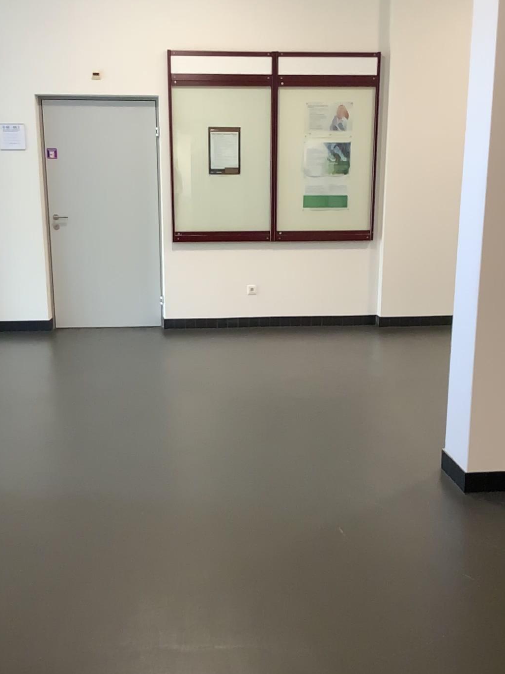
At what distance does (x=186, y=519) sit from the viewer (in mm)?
3247

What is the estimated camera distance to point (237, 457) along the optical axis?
3957mm

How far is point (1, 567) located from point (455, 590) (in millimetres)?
1625

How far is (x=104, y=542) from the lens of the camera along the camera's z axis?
3045mm

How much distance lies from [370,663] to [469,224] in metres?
1.85

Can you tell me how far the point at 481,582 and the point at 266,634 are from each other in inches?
32.6

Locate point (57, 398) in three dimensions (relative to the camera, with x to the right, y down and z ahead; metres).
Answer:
(-1.22, 0.38, 4.90)

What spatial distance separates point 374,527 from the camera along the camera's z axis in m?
3.21

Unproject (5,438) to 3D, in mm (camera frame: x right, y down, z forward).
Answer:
(-1319, 544, 4172)

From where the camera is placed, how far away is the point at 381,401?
485 cm

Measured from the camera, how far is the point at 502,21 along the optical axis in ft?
10.3

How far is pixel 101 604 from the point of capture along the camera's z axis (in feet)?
8.57

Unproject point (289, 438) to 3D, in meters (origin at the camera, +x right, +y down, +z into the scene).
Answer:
(0.20, 0.55, 4.22)

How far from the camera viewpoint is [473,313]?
3.40m

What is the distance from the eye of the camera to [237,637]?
2442mm
